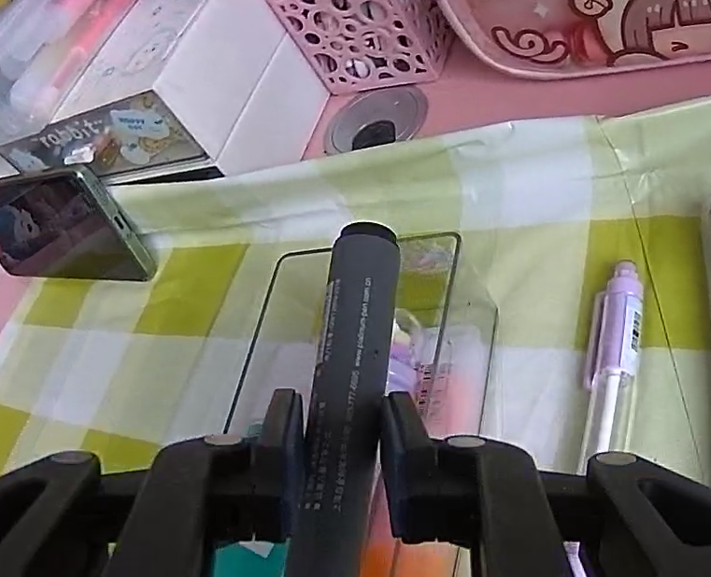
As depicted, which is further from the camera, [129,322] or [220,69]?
[129,322]

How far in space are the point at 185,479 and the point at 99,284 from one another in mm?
325

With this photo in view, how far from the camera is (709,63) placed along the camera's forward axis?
255 millimetres

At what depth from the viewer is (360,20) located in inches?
12.85

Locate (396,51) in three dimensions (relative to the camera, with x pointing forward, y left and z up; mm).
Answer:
(337, -21, 119)

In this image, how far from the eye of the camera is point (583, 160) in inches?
10.02

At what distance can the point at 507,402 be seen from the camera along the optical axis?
22.7 centimetres

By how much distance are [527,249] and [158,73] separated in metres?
0.168

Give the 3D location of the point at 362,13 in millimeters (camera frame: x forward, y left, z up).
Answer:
(320, -4, 133)

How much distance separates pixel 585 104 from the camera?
28.4 cm

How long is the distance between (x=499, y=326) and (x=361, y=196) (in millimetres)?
91

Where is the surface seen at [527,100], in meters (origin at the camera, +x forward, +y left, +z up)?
(0.305, -0.079, 0.086)

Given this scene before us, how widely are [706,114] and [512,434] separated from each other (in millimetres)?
136

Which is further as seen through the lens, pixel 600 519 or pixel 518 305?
pixel 518 305

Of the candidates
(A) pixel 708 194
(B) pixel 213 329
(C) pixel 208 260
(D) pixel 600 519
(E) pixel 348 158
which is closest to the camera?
(D) pixel 600 519

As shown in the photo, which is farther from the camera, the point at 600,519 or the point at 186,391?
the point at 186,391

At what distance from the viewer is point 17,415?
0.351m

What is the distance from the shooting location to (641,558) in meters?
0.067

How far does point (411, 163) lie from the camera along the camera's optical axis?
0.914ft

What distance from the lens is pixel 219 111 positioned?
30.8 centimetres

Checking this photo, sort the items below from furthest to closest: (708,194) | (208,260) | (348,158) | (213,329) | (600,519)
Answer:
(208,260)
(213,329)
(348,158)
(708,194)
(600,519)

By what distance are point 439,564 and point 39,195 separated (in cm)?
28.0

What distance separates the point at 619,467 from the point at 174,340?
0.874ft
